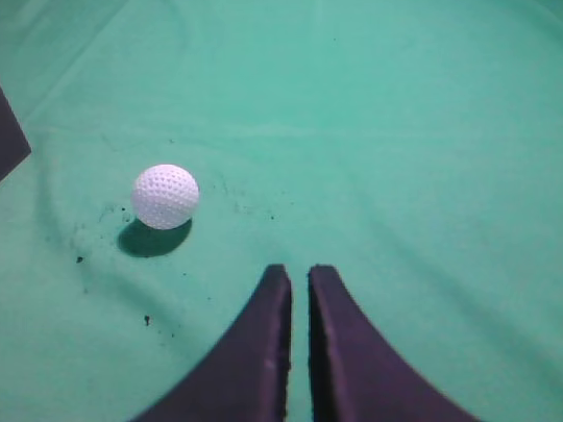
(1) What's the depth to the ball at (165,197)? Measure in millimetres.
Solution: 295
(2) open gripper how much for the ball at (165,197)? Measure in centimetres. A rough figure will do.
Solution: 4
